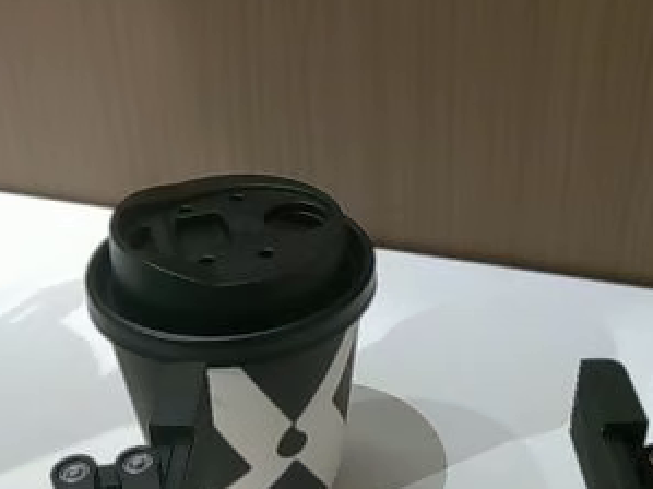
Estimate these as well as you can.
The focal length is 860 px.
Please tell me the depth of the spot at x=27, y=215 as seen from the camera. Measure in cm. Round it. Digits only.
52

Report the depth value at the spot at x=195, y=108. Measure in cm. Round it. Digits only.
46

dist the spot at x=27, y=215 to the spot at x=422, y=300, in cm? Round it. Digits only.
25

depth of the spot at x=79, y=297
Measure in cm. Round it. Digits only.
45

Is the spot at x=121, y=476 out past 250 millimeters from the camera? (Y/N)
N

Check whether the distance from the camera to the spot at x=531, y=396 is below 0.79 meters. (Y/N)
Y

